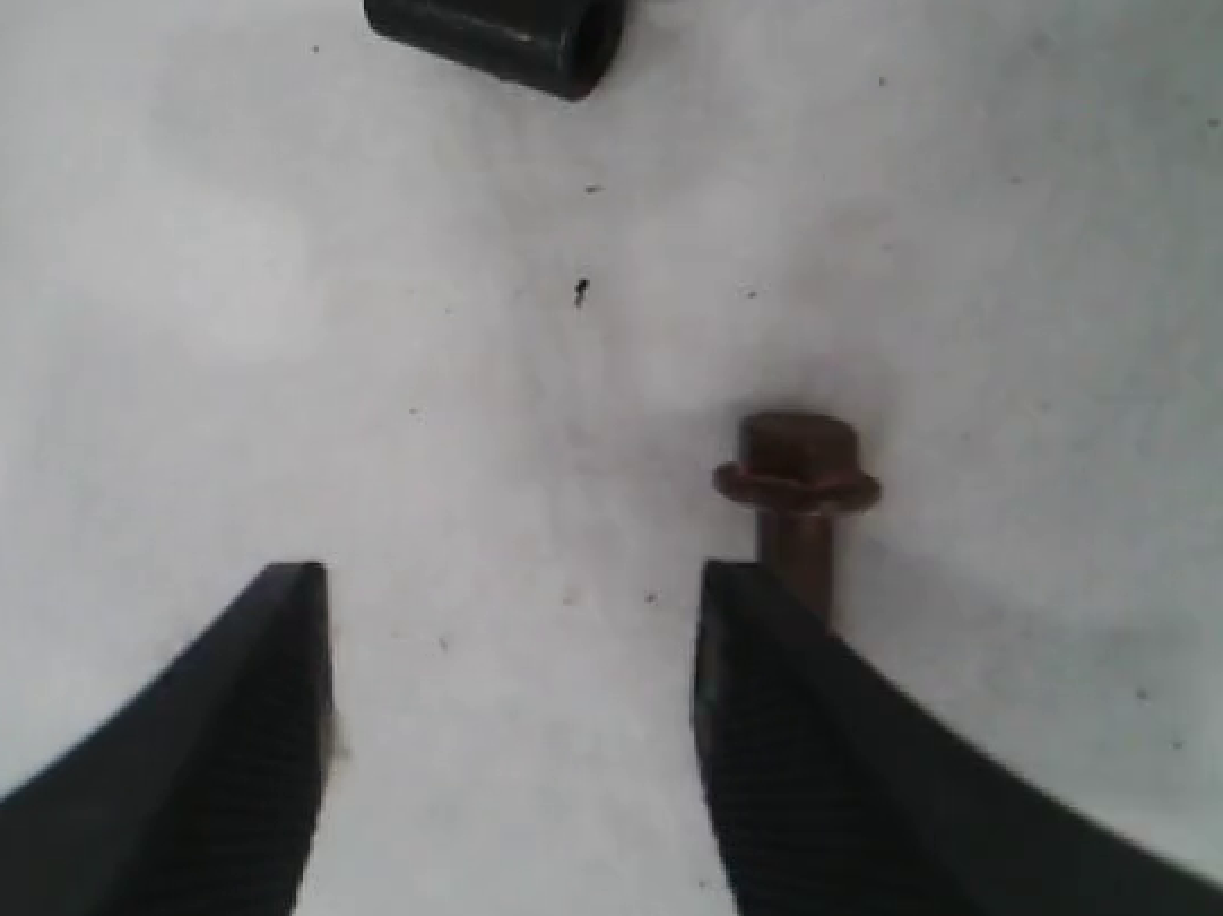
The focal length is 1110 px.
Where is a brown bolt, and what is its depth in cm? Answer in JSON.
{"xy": [799, 469], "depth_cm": 14.7}
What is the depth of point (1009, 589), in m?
0.148
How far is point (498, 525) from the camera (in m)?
0.179
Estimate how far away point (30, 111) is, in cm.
21.8
